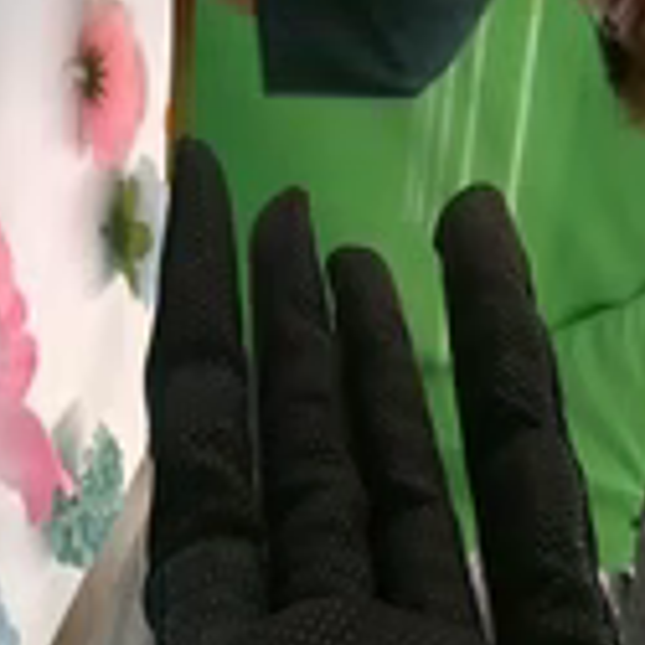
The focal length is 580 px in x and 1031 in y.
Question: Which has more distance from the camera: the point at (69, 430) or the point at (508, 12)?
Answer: The point at (508, 12)

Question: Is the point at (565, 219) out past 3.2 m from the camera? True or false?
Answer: False

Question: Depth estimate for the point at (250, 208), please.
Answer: 1.44 m

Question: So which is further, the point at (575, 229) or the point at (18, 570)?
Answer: The point at (575, 229)

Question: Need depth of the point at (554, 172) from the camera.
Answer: 1.39 m

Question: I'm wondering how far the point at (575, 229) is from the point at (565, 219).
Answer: 0.03 m

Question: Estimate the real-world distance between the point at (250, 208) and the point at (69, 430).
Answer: 1.13 m

